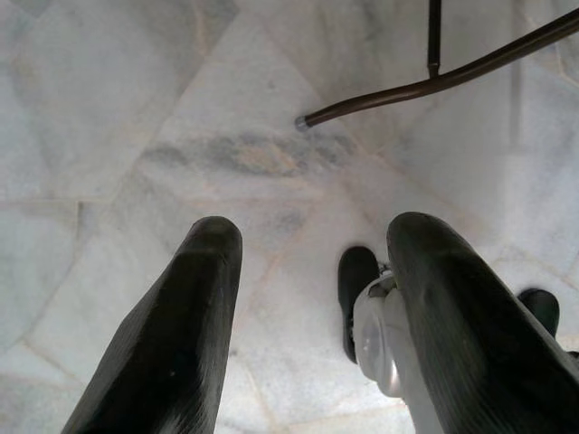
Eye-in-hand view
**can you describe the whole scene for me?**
the camera looks down at a pale marble-like floor with grey veins, with two dark gripper fingers reaching in from the bottom. a clear, shiny plastic-looking item is partly hidden by the right finger, near what look like black shoes. a thin brown metal bar comes in from the top right.

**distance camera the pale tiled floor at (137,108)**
approx. 68 cm

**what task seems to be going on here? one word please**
grasping

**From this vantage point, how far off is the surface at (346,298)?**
approx. 61 cm

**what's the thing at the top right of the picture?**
it's a thin, dark brown metal bar with a curved end, maybe the leg of a stand or a piece of furniture.

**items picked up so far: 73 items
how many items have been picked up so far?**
73 items have been picked up so far.

